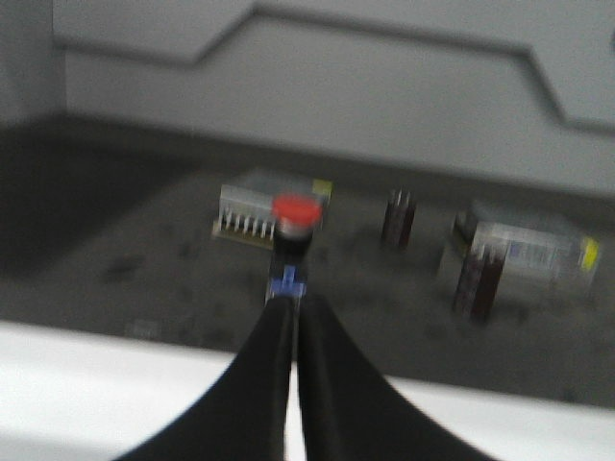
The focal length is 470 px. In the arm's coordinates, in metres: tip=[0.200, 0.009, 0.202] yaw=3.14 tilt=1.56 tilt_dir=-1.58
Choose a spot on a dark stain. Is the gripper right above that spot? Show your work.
Dark stain: at (122, 268)
Going straight down, the gripper lands: below the image
Offset right in the image: about -0.119 m
Offset up in the image: about 0.242 m
Image right, in the arm's axes = (cos(yaw), sin(yaw)) = (cos(3.14), sin(3.14)) = (-1.000, 0.002)
Image up, in the arm's axes = (-sin(yaw), cos(yaw)) = (-0.002, -1.000)
Move = offset right * image right + offset up * image up = -0.119 * (-1.000, 0.002) + 0.242 * (-0.002, -1.000) = (0.119, -0.242) m
Target = tip + move = (0.200, 0.009) + (0.119, -0.242) = (0.319, -0.233) m
Length of the move = sqrt(0.119^2 + (-0.242)^2) = 0.270 m
Lined up (within 0.02 m)? 0.270 >= 0.02, so no
